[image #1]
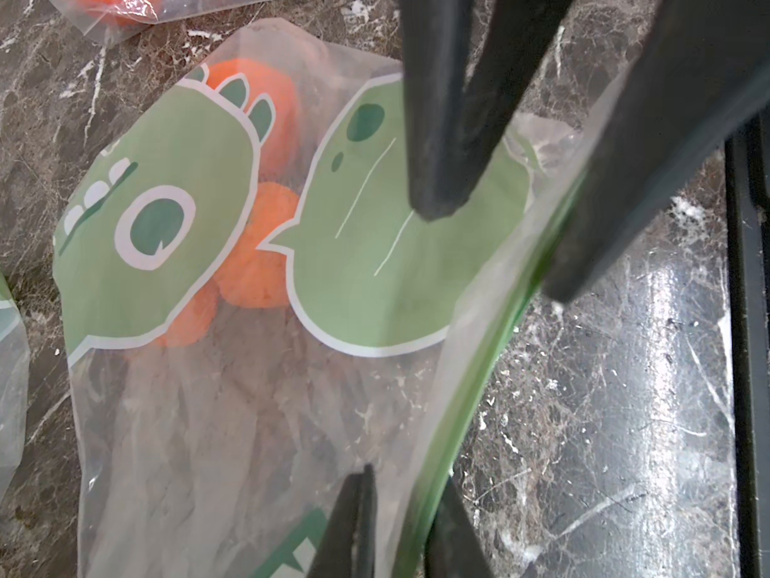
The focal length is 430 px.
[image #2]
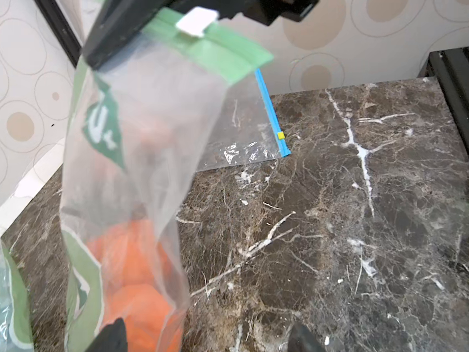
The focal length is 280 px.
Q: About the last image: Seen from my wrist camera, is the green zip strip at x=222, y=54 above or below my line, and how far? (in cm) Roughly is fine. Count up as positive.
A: 8
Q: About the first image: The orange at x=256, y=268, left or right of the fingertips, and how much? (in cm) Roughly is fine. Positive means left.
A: 7
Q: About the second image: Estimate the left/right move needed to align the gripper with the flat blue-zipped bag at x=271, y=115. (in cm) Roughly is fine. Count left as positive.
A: -11
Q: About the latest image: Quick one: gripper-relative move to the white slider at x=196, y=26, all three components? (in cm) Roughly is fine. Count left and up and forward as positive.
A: (0, 9, 4)
